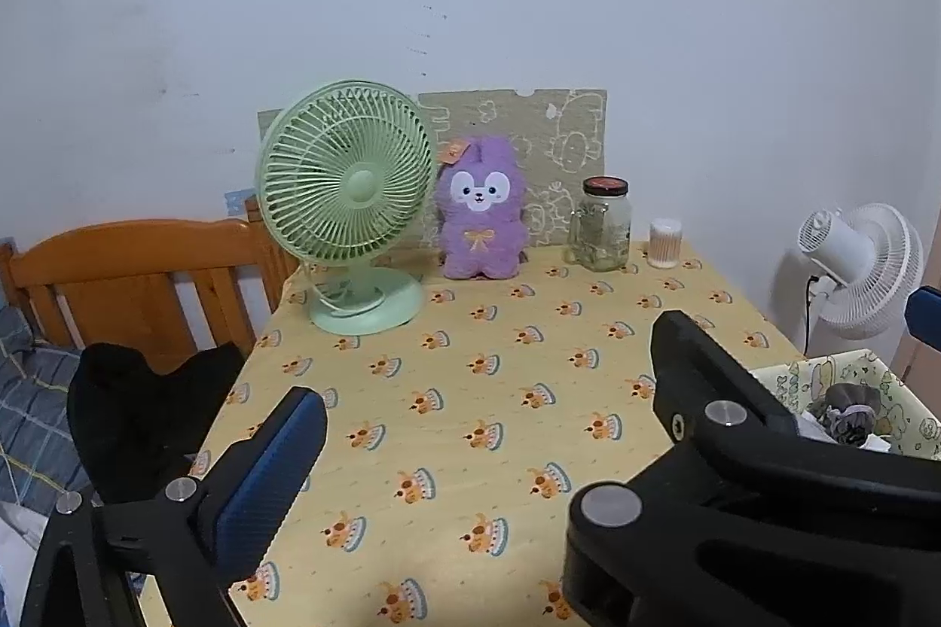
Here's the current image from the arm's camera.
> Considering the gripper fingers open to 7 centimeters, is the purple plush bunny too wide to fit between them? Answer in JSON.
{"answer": true}
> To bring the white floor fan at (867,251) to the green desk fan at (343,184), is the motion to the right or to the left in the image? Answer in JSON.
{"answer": "left"}
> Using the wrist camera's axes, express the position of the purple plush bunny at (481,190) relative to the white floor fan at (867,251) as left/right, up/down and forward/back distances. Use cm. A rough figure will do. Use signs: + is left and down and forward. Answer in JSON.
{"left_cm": 73, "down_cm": -9, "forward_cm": -1}
